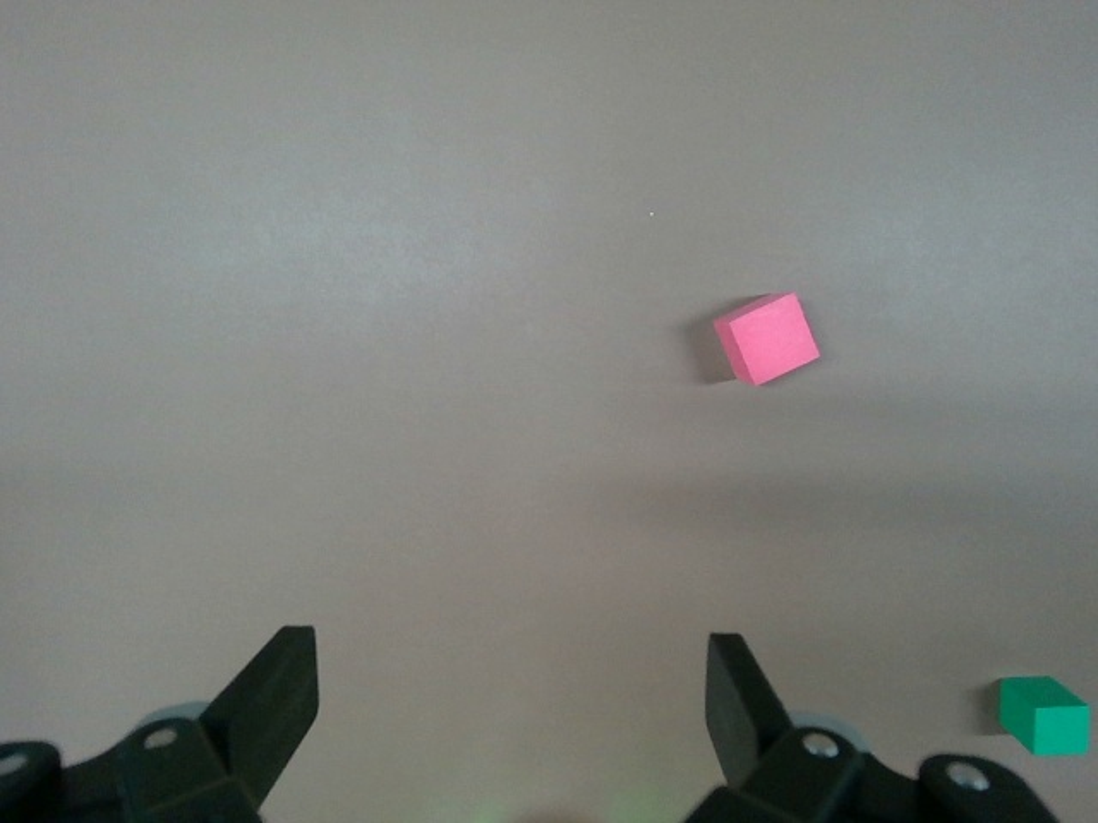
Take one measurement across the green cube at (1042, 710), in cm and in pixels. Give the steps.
Real size ≈ 7.4 cm
Endpoints: (1042, 676), (1042, 755)
Size in pixels = 755 - 676 = 79 px
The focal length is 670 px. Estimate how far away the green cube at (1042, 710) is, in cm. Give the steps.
Depth = focal length · real size / size in pixels = 670 · 7.4 / 79 = 62.8 cm
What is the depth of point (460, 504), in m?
0.64
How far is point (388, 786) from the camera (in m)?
0.69
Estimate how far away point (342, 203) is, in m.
0.60
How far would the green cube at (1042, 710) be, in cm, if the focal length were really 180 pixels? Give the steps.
Depth = focal length · real size / size in pixels = 180 · 7.4 / 79 = 16.9 cm
